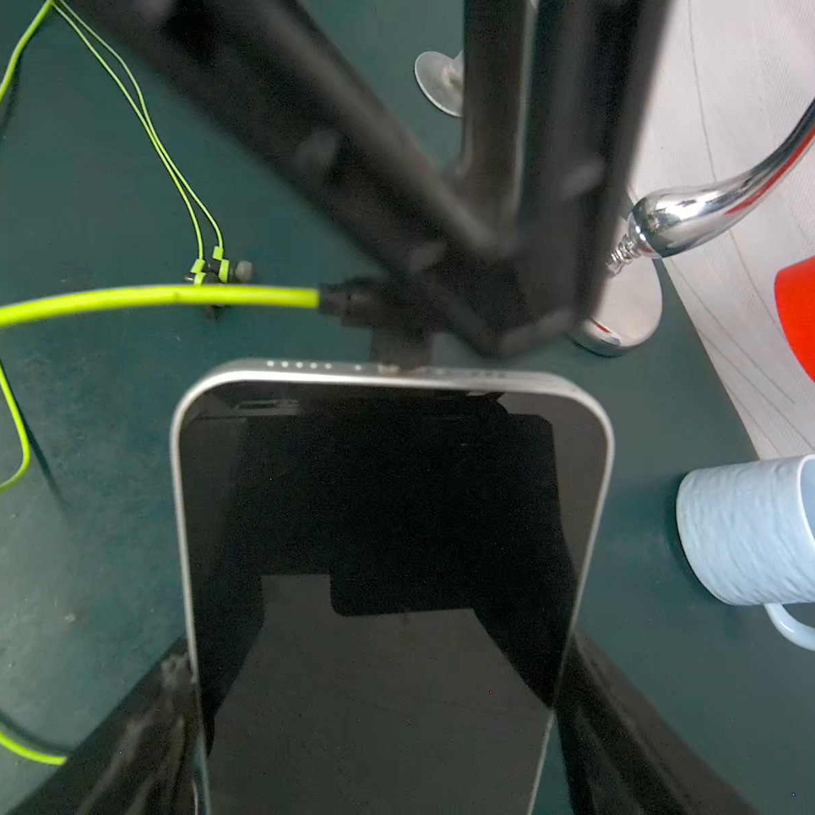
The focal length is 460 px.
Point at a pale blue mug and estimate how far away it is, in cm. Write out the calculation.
Pixel: (779, 541)
Edges: (768, 461), (791, 641)
Apparent size = sqrt((791 - 768)**2 + (641 - 461)**2) = 181 px
Real size ~ 13.5 cm
Distance = focal length * real size / apparent size = 460 * 13.5 / 181 = 34.3 cm
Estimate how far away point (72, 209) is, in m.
0.256
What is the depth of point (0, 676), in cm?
18.4
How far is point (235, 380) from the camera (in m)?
0.079
